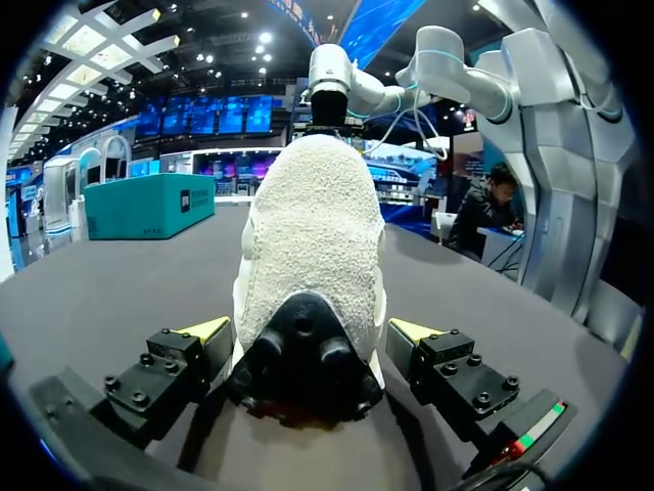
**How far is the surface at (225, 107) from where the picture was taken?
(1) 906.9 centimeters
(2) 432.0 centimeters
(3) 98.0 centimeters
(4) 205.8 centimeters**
2

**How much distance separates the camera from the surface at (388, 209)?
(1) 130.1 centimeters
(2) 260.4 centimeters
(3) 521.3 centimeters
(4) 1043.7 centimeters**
2

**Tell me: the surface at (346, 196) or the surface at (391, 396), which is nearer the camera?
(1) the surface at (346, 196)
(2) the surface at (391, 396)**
1

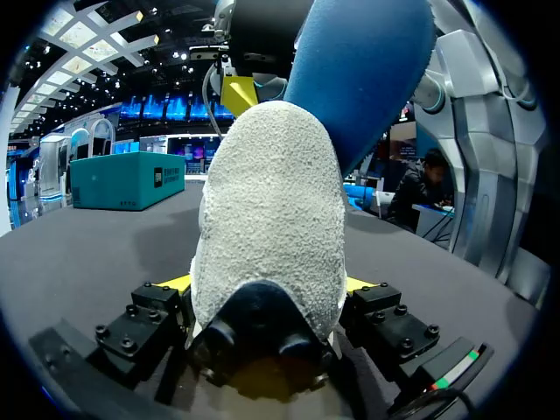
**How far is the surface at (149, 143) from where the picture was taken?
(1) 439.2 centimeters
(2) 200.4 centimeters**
1

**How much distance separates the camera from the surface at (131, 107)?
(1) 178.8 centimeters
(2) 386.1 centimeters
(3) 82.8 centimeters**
2

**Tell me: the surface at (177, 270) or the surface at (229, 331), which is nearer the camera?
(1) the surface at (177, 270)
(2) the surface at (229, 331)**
2

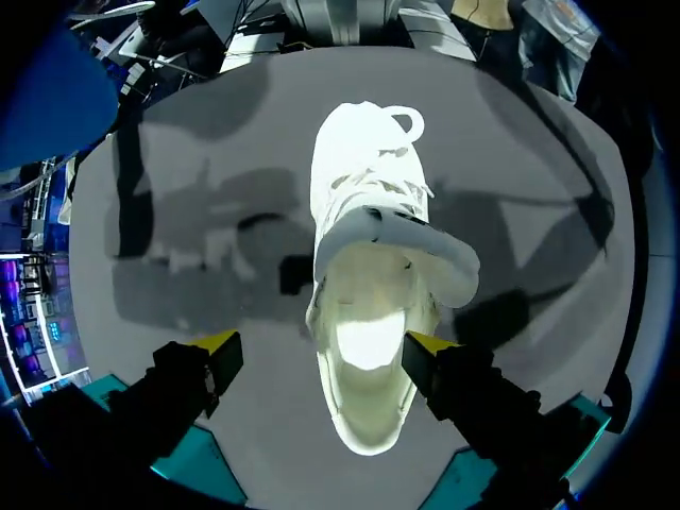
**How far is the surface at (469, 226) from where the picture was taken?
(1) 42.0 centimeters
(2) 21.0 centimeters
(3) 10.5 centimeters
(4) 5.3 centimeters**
2

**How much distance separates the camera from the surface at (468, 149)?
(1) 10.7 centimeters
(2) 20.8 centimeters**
2

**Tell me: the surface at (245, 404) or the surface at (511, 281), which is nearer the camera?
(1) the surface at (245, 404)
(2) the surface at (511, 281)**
2

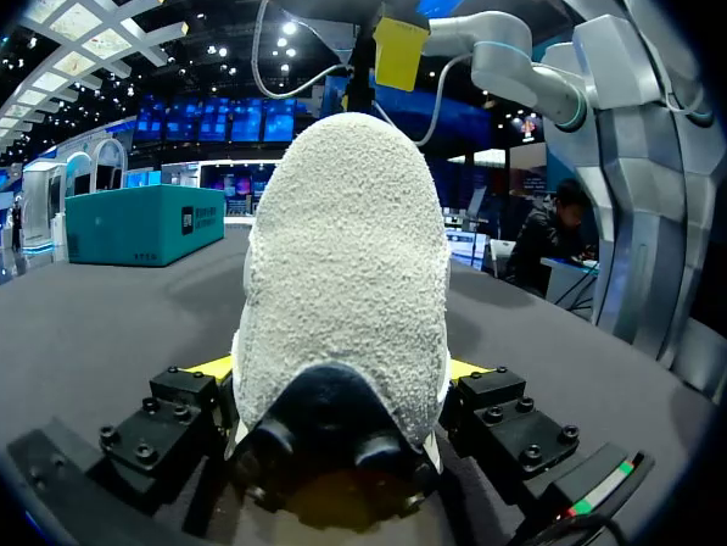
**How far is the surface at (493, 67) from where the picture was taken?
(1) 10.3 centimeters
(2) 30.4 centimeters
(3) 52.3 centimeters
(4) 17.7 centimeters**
2

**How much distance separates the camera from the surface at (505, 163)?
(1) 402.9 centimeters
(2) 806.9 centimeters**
1

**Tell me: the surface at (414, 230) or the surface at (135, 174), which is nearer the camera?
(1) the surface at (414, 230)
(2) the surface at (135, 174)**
1

